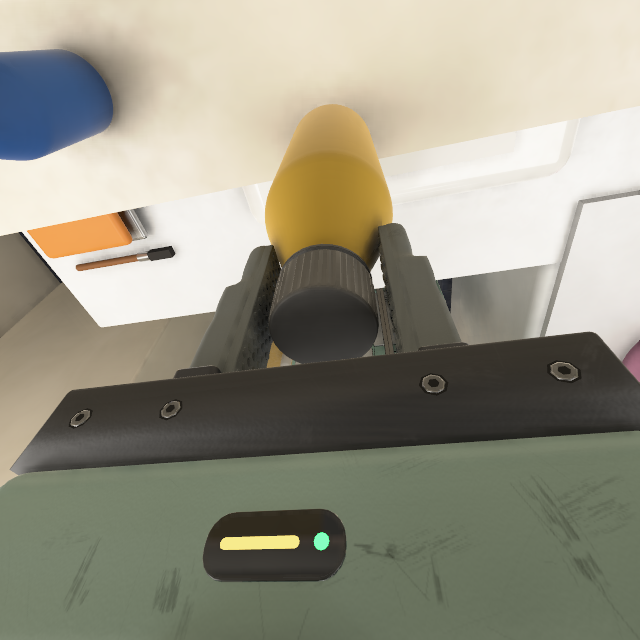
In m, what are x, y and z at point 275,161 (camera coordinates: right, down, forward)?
(-0.041, -0.148, 0.316)

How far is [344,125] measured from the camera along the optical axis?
196 mm

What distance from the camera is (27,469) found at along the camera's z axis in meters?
0.063

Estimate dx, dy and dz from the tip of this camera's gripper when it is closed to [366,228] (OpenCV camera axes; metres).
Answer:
(0.015, -0.007, -0.016)

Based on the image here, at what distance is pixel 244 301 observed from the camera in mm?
115

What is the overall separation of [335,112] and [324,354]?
185 mm

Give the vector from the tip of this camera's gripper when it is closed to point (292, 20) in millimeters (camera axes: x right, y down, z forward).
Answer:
(-24, -194, 102)

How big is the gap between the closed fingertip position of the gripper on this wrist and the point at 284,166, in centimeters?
4.9

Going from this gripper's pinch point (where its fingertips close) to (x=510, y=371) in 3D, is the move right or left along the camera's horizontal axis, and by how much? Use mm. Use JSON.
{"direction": "right", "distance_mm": 29}

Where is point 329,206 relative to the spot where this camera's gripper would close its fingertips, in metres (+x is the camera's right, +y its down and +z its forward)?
(0.000, -0.015, -0.020)

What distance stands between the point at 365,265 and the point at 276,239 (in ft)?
0.149

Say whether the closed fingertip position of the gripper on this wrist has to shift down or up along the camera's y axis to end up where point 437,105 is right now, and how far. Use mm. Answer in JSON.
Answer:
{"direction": "up", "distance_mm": 150}

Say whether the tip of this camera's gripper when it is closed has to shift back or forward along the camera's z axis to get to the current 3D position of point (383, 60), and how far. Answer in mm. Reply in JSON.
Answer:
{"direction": "forward", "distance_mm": 115}

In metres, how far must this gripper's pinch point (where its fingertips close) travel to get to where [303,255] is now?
0.039

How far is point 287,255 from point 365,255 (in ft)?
0.098

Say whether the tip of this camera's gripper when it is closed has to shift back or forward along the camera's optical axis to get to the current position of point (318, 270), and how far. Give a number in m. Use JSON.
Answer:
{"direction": "back", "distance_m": 0.048}

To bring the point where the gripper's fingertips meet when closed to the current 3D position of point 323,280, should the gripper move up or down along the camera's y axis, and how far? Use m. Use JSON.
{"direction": "down", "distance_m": 0.017}

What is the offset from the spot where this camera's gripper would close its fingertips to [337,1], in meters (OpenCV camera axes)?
(0.009, -0.201, 0.094)

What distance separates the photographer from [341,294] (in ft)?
0.317

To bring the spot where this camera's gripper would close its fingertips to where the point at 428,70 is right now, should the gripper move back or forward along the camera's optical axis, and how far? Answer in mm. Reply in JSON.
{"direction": "forward", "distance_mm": 117}
